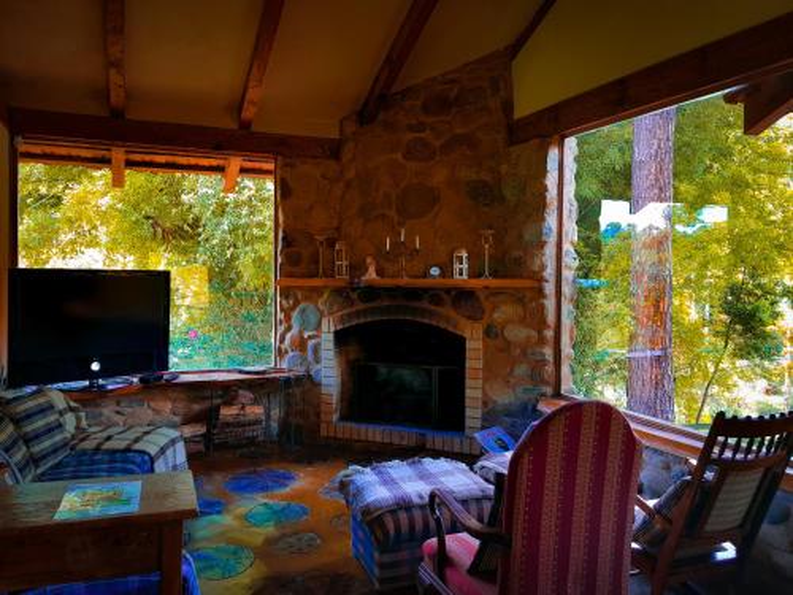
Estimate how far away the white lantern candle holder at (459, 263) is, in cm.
454.3
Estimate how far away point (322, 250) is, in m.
4.88
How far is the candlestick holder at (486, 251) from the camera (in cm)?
452.3
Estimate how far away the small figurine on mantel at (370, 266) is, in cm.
465.4
